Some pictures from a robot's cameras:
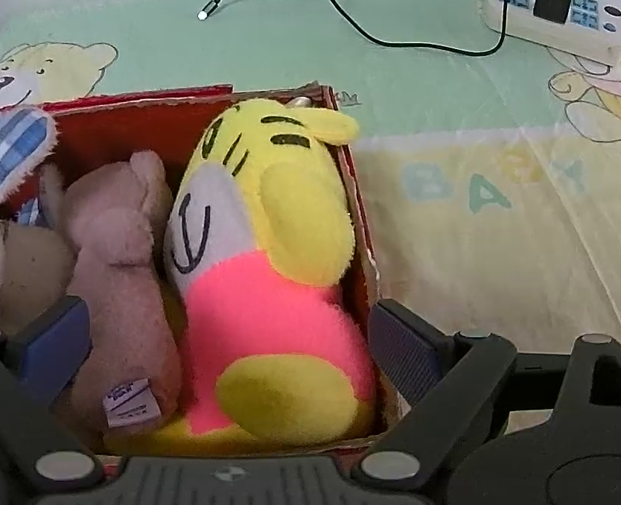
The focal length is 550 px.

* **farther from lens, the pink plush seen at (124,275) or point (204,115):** point (204,115)
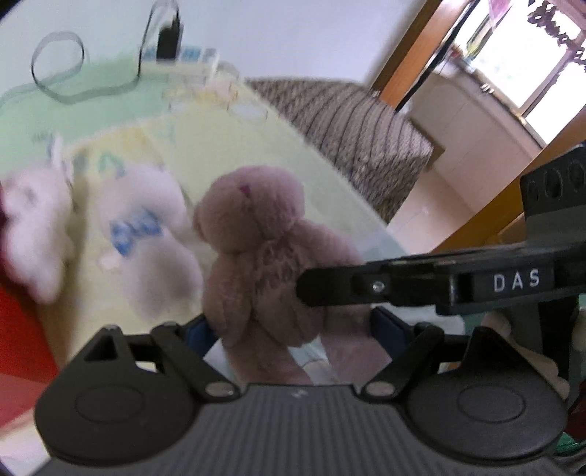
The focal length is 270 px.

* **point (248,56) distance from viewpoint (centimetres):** 62.9
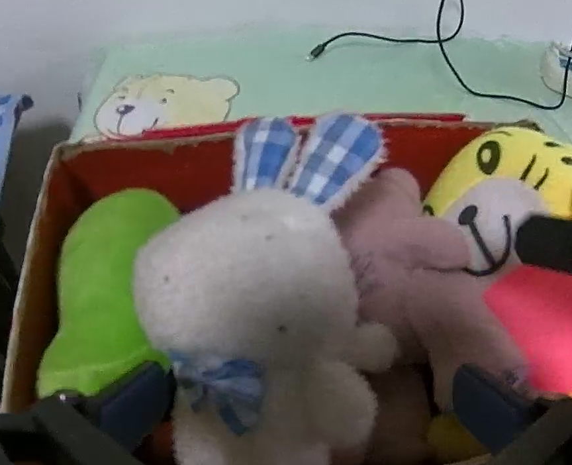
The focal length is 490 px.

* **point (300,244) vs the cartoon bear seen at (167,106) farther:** cartoon bear seen at (167,106)
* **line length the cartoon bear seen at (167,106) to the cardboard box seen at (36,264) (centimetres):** 32.8
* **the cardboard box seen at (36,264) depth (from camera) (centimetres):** 20.3
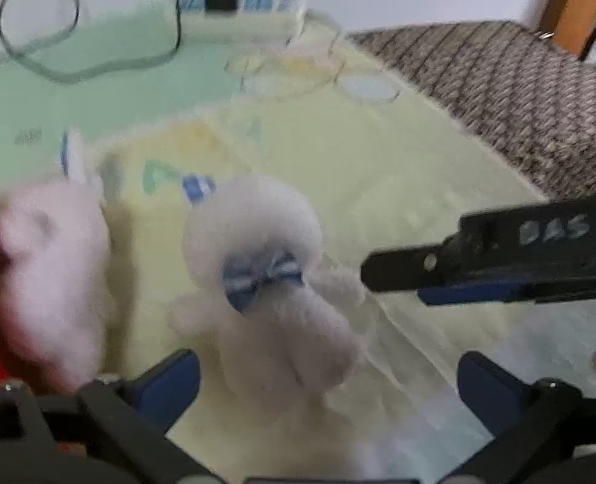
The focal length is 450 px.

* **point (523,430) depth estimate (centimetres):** 7.2
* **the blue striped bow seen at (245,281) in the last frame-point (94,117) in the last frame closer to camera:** blue striped bow seen at (245,281) in the last frame
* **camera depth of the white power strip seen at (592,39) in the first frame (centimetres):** 50.4
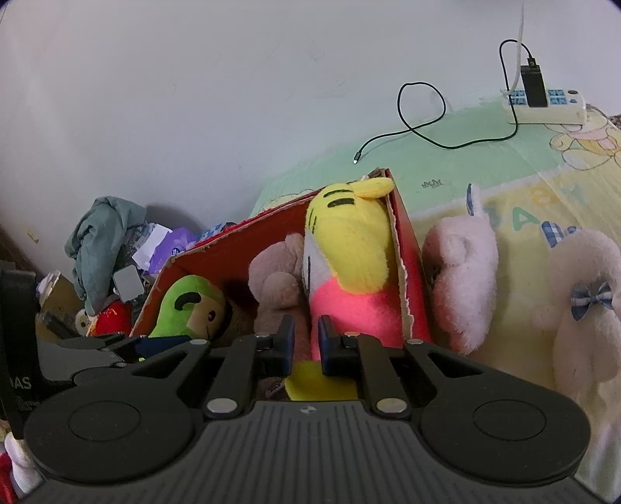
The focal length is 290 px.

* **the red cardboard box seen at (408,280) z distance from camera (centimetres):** 15.2
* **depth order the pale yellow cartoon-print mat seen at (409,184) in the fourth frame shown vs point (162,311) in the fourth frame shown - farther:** pale yellow cartoon-print mat seen at (409,184) in the fourth frame shown
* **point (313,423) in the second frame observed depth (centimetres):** 4.7
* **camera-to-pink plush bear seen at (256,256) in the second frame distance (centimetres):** 14.0
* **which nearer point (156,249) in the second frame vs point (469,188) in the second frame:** point (156,249) in the second frame
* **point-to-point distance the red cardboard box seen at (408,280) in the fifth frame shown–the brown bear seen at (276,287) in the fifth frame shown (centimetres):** 9.7
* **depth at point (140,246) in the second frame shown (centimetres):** 22.2
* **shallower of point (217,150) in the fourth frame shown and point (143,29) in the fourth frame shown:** point (217,150) in the fourth frame shown
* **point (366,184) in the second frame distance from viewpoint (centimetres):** 74.5
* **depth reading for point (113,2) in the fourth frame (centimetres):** 51.9
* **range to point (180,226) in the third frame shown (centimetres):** 16.2
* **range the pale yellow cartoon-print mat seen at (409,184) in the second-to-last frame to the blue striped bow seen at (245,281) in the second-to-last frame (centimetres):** 18.7
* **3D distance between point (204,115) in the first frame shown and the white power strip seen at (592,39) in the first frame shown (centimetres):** 44.5
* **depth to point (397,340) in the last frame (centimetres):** 13.0
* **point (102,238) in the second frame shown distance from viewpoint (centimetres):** 21.0
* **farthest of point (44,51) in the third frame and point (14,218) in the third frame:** point (14,218) in the third frame
